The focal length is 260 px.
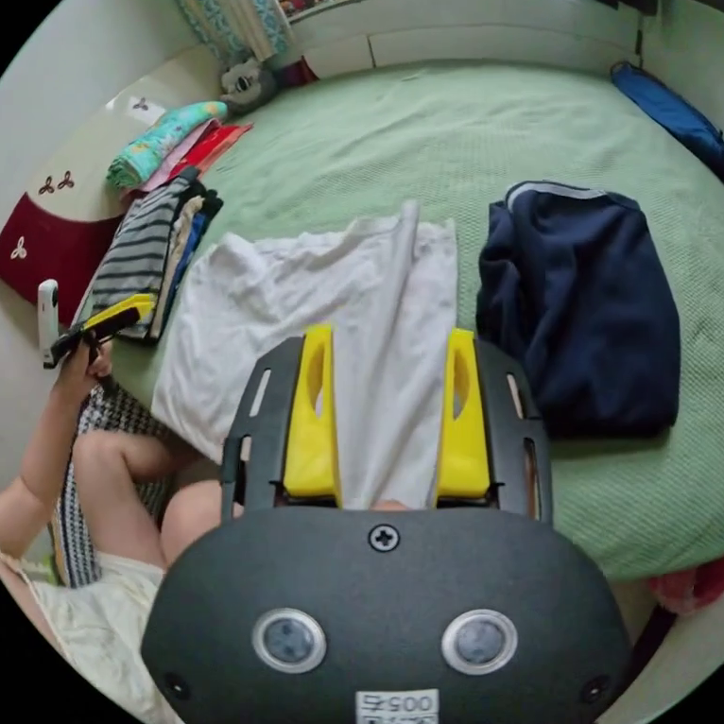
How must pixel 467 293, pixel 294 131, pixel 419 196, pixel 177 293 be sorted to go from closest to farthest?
pixel 467 293, pixel 419 196, pixel 177 293, pixel 294 131

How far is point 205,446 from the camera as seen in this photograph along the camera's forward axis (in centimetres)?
35.1

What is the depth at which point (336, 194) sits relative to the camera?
41.1 cm

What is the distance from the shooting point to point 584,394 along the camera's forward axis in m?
0.165

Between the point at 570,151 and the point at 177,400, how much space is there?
0.823 m

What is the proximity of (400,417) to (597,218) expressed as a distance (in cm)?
31.1

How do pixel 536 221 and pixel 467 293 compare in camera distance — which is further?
pixel 467 293

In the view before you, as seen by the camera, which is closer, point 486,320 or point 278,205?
point 486,320

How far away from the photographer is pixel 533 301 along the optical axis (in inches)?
7.31

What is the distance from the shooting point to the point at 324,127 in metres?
0.576

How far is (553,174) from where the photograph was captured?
0.907 ft

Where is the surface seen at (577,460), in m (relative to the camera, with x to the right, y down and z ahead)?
(0.194, 0.098, 0.184)

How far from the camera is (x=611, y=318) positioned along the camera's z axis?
17.6 cm

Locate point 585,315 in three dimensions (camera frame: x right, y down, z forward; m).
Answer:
(0.203, -0.039, 0.184)

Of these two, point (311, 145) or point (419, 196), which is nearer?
point (419, 196)

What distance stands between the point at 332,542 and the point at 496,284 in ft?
0.733

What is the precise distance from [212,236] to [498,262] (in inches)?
23.11

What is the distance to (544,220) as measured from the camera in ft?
0.657

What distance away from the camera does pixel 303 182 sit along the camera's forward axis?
18.24 inches

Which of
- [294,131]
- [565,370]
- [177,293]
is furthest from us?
[294,131]

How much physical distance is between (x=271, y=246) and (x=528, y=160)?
1.529 ft

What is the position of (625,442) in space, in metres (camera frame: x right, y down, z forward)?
(0.247, 0.087, 0.167)

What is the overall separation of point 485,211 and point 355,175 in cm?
26.2
